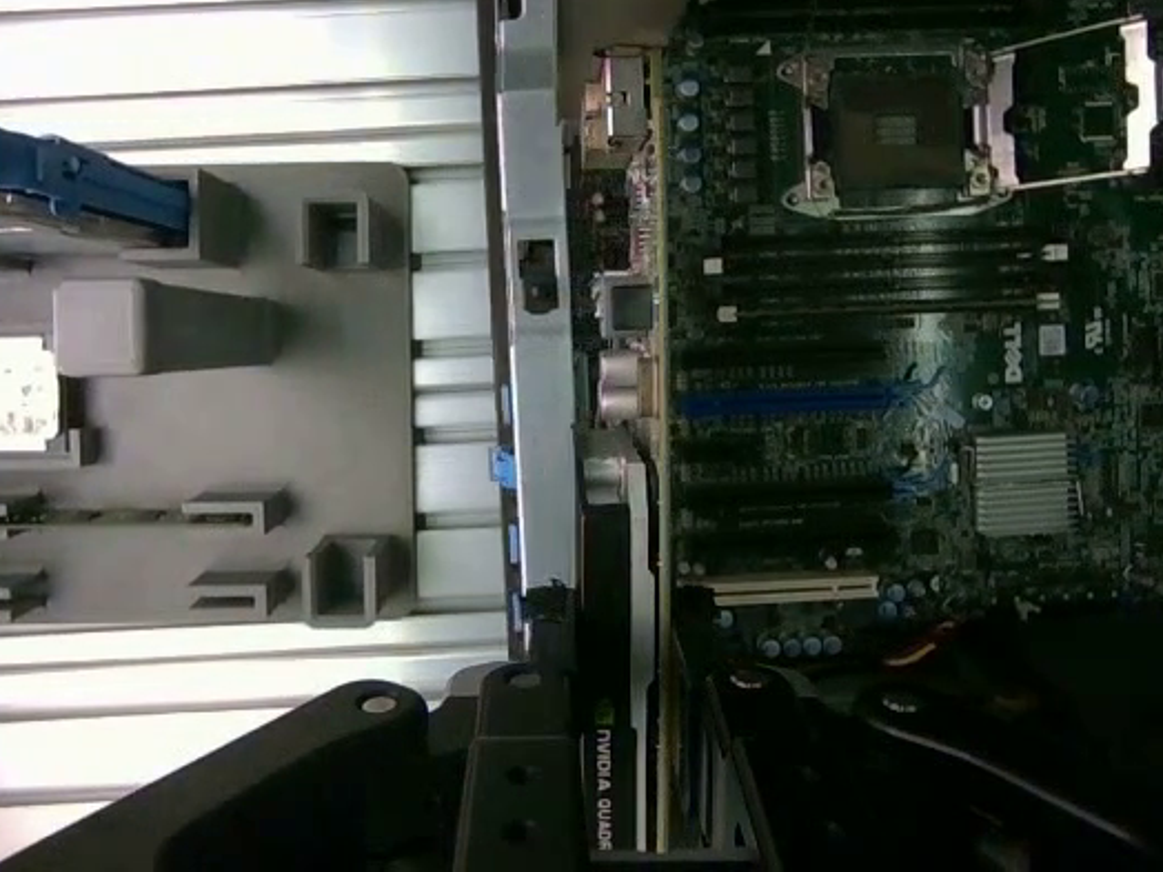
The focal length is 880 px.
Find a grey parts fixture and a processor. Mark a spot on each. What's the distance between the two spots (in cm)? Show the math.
Grey parts fixture: at (160, 409), depth ≈ 39.7 cm
Processor: at (9, 393), depth ≈ 37.9 cm
Offset in the image plane ≈ 5.9 cm
Depth offset = 39.7 − 37.9 = 1.8 cm
Straight-line distance = √(offset in the image plane² + depth offset²) = √(5.9² + 1.8²) = 6.2 cm
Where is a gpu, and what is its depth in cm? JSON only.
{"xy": [622, 660], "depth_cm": 14.0}
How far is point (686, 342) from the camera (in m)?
0.384
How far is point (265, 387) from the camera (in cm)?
39.8
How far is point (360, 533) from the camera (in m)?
0.400
